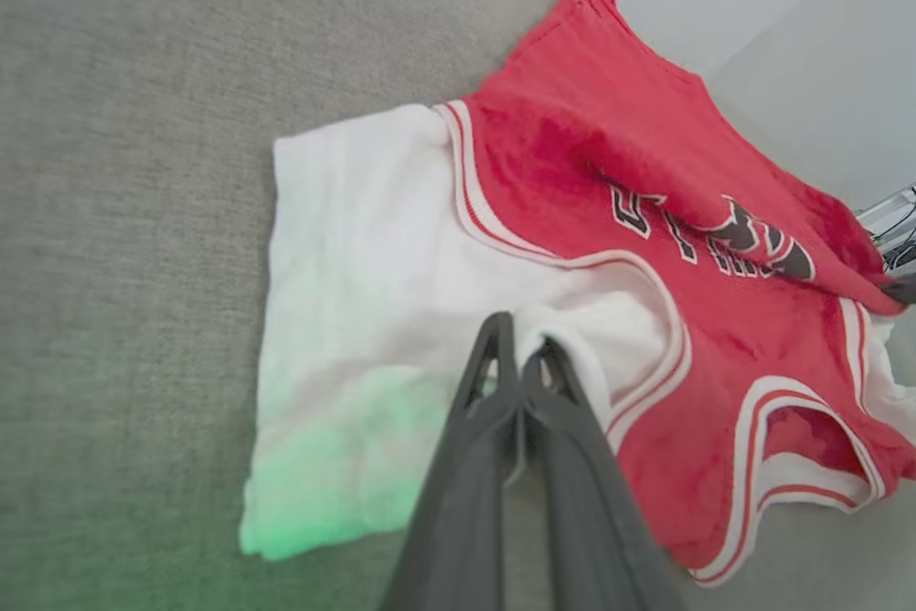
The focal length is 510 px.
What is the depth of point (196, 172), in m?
0.12
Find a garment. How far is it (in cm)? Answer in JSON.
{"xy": [607, 171], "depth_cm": 21.4}
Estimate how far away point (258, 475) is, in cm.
10.4
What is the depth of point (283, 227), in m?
0.13
